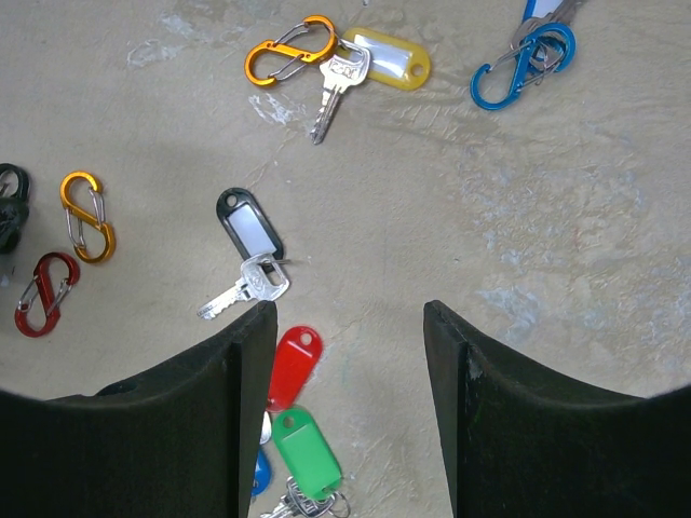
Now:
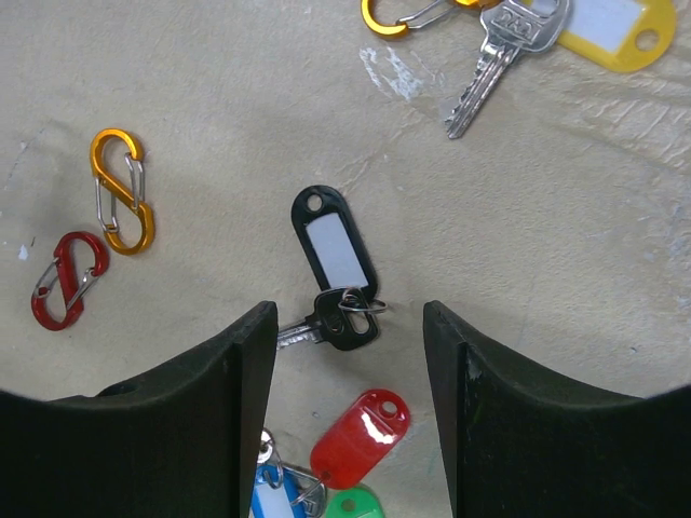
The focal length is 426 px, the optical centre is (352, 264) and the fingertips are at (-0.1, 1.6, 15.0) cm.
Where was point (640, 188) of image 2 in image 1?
[436, 156]
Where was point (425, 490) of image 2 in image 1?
[343, 397]
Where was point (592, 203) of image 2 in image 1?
[410, 170]
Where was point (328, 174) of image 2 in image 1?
[239, 180]
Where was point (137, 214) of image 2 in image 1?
[101, 231]
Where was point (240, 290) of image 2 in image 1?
[186, 274]
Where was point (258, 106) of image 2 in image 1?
[184, 142]
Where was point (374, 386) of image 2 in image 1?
[293, 325]
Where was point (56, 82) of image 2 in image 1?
[29, 146]
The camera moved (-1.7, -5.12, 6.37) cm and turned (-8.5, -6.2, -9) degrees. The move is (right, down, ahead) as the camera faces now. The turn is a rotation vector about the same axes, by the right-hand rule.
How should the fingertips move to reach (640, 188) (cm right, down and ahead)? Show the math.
Match in image 1: (436, 156)
Lens distortion: small
Without the rotation = (436, 156) rotated by (8.5, 6.2, 9) degrees = (513, 101)
Shift in x = 513 - 640 = -127 px
Pixels from centre = 513 - 352 = 161 px
Depth = (focal length * move right - pixels from centre * move ahead) / shift = (426 * (-1.7) - 161 * 6.37) / (-127) = (-724.2 - 1025.57) / (-127) = -1749.77 / (-127) = 13.8 cm
Right of the camera ≈ 9.5 cm
Down from the camera ≈ -2.5 cm
From the fingertips = (right, down, depth) - fingertips = (9.5, -2.5, 13.8) - (-0.1, 1.6, 15.0) = (9.6, -4.1, -1.2) cm
If I closed now, would that point be between the fingertips? no
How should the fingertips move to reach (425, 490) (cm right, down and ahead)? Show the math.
Match in image 1: (343, 397)
Lens distortion: small
Without the rotation = (343, 397) rotated by (8.5, 6.2, 9) degrees = (373, 331)
Shift in y = 331 - 490 = -159 px
Pixels from centre = 331 - 264 = 67 px
Depth = (focal length * move down - pixels from centre * move ahead) / shift = (426 * (-5.12) - 67 * 6.37) / (-159) = (-2181.12 - 426.79) / (-159) = -2607.91 / (-159) = 16.4 cm
Right of the camera = (x - centre x) * depth / focal length = (425 - 352) * 16.4 / 426 = 2.8 cm
Down from the camera = (y - centre y) * depth / focal length = (490 - 264) * 16.4 / 426 = 8.7 cm
From the fingertips = (right, down, depth) - fingertips = (2.8, 8.7, 16.4) - (-0.1, 1.6, 15.0) = (2.9, 7.1, 1.4) cm
If I closed now, would that point be between the fingertips? no
